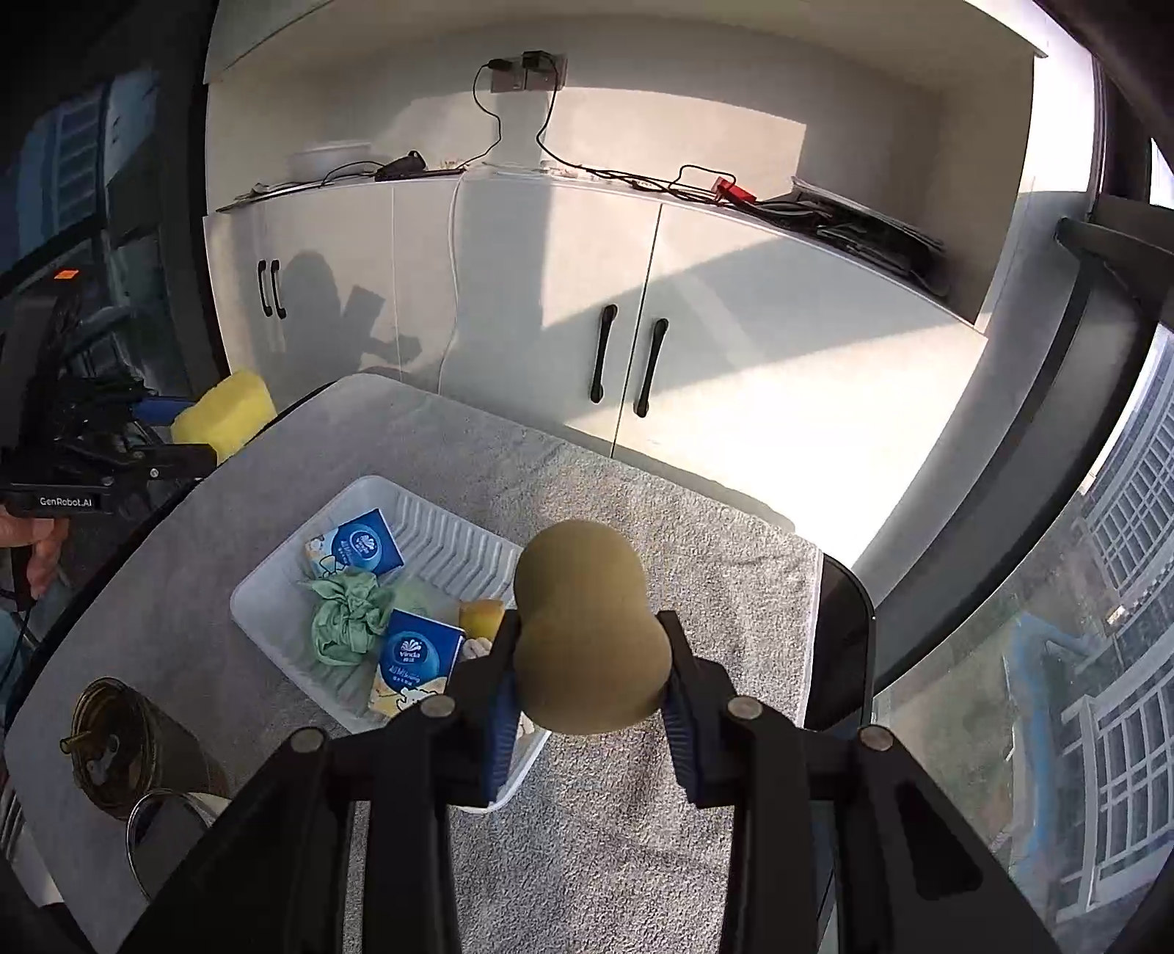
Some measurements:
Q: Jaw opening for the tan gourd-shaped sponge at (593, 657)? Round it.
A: I'd say 0.03 m.
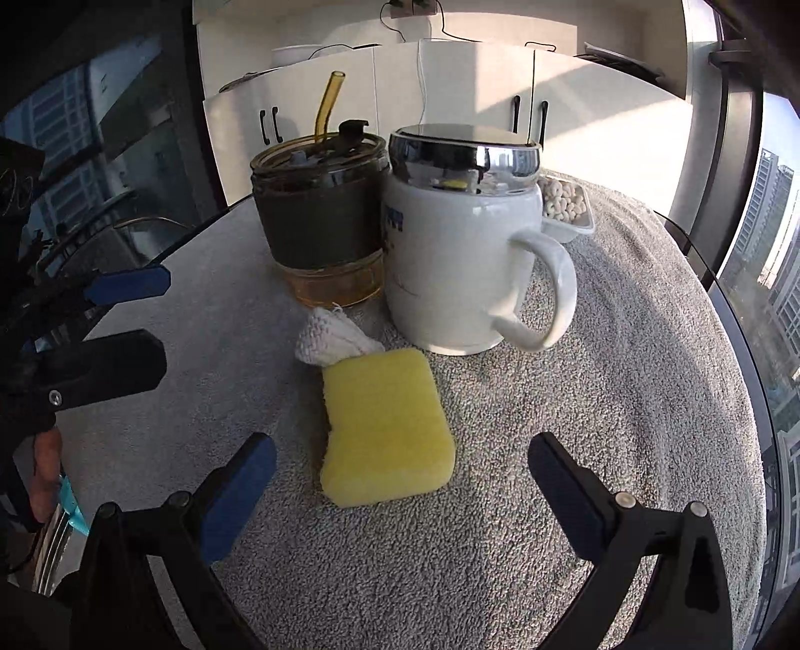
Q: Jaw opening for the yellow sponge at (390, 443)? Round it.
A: I'd say 0.05 m.
